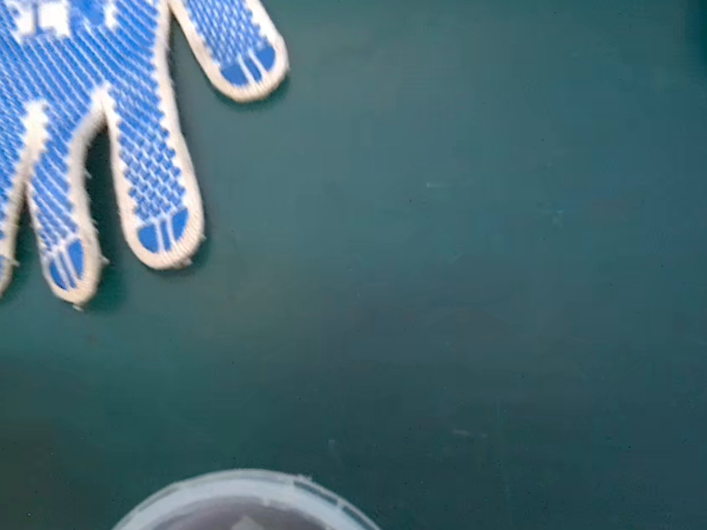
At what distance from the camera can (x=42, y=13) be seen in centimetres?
23.0

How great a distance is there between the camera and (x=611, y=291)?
0.634 feet

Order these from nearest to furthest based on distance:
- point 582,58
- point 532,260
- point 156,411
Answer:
point 156,411, point 532,260, point 582,58

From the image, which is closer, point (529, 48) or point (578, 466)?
point (578, 466)

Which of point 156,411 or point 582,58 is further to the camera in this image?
point 582,58

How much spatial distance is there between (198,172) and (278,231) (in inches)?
1.51

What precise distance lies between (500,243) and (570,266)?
0.021m

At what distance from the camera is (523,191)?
208 mm

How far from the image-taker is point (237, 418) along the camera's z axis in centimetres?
16.9

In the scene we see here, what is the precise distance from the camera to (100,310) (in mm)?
181

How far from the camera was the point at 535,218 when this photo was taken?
0.668 ft

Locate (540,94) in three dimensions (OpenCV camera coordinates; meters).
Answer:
(0.059, -0.053, 0.225)

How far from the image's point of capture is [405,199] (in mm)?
205

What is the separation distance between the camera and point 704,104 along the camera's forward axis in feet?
0.737

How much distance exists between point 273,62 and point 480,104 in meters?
0.075

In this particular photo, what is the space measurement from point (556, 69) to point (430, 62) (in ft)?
0.137

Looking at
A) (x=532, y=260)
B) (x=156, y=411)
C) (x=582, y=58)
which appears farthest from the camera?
(x=582, y=58)

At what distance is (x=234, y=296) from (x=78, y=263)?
0.055 meters

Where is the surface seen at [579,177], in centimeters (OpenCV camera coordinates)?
(6.8, -2.4, 21.1)

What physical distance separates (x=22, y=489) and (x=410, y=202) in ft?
0.507

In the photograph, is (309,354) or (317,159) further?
(317,159)

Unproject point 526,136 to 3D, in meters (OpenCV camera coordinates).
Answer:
(0.054, -0.039, 0.217)

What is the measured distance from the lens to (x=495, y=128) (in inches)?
8.59
